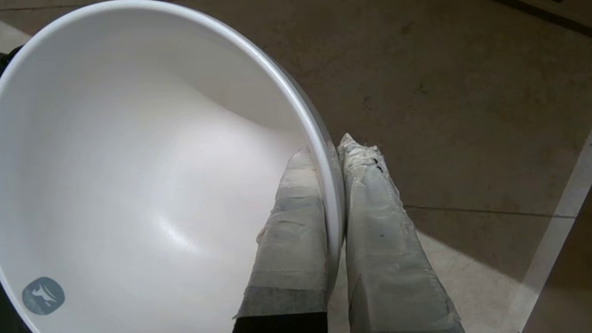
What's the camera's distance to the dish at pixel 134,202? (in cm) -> Maybe 16.3 centimetres.
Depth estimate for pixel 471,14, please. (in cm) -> Somewhere near 58.9 centimetres.
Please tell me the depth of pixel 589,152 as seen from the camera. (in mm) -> Roughly 556 millimetres from the viewpoint.
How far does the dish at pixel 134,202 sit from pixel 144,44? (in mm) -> Around 65 millimetres.
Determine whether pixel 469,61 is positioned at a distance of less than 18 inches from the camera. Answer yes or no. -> no
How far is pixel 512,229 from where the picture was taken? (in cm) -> 58.5 centimetres.
